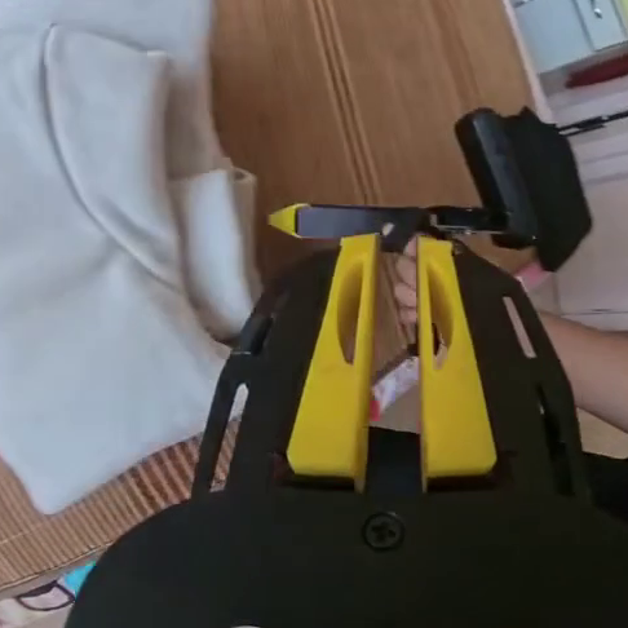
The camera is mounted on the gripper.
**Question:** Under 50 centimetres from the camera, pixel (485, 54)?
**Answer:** no

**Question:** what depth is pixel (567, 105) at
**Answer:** about 160.1 centimetres

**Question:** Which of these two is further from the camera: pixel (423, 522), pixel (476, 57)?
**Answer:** pixel (476, 57)

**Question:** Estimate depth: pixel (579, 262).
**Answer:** about 200.9 centimetres

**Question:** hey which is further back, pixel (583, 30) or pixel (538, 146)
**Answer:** pixel (583, 30)

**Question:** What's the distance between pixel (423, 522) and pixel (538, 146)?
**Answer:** about 82.0 centimetres

